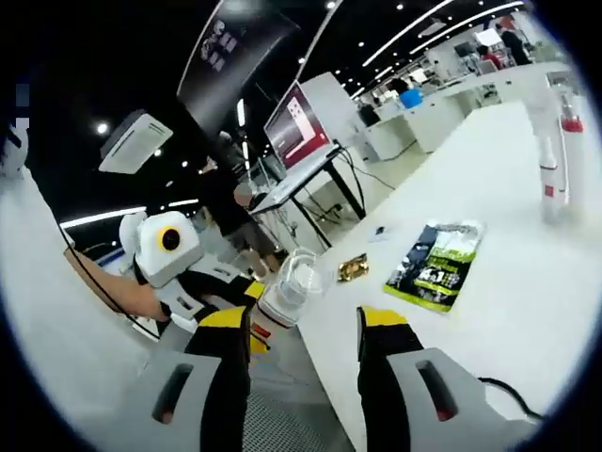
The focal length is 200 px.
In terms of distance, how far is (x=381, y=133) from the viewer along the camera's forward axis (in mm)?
3215

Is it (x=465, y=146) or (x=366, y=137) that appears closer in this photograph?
(x=465, y=146)

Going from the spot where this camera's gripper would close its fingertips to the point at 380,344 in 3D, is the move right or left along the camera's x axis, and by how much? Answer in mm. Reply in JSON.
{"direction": "right", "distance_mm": 21}

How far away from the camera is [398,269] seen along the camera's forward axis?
27.1 cm

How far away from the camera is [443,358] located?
0.045 meters

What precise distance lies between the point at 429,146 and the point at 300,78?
3.357 meters

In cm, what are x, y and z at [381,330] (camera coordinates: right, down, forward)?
(3.6, 5.0, 7.7)

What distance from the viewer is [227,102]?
0.601 meters

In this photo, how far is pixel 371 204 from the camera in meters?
2.088

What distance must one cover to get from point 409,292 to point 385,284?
47 millimetres

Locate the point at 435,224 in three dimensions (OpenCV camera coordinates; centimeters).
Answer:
(22.9, 0.4, 28.7)

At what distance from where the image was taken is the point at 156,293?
0.155 m

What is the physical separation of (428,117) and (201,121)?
267.1 centimetres

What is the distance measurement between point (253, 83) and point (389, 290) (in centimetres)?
68.2

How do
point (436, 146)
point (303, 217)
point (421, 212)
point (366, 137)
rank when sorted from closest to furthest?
point (421, 212), point (303, 217), point (436, 146), point (366, 137)

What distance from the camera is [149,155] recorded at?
2.294m

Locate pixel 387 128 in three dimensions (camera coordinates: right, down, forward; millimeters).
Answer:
(1554, -1729, 3141)

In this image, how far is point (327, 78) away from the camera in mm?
3826

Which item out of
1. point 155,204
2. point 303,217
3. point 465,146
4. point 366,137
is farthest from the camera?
point 155,204

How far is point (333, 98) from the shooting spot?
3.929 m

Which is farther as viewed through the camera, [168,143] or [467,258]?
[168,143]

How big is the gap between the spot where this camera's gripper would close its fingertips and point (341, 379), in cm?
13.9

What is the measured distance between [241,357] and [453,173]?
1.684ft

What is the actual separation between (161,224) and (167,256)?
0.033 metres

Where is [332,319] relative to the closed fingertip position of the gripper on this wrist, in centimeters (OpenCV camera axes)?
(3.4, 9.3, 14.9)

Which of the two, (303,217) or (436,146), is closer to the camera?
(303,217)

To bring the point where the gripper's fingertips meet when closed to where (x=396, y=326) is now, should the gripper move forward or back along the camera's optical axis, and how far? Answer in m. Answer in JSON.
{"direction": "back", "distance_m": 0.049}
